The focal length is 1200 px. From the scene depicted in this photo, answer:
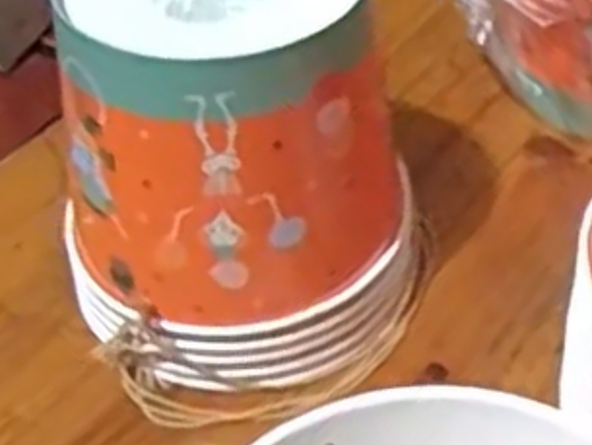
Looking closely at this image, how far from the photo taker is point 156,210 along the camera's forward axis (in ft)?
1.641

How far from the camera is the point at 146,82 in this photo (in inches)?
18.33

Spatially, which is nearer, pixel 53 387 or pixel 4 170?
pixel 53 387

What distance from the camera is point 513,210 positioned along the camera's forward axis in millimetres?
628

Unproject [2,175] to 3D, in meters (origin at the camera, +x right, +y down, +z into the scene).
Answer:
(-0.156, -0.025, 0.660)

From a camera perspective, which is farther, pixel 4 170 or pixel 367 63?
pixel 4 170

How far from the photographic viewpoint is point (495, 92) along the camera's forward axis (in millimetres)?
706

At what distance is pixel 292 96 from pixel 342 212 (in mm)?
73

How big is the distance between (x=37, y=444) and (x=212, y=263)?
0.119 metres

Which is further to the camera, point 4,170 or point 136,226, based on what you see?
point 4,170

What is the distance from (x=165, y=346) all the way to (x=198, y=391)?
0.033 meters

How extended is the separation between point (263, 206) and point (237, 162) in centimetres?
2.5

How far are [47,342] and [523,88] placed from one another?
289 mm

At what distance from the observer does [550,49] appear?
645mm

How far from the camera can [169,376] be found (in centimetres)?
55.4

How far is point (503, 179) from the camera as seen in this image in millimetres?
648

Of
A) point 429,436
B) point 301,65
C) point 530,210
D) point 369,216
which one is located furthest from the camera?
point 530,210

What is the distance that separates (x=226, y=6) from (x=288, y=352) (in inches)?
6.22

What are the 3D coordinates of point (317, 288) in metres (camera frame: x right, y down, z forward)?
(0.010, 0.029, 0.534)

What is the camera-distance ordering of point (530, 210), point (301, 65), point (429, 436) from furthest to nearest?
1. point (530, 210)
2. point (301, 65)
3. point (429, 436)

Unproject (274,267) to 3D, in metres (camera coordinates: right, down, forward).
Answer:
(-0.009, 0.019, 0.518)

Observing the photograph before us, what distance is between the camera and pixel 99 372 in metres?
0.565

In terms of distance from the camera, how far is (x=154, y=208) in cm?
50.1
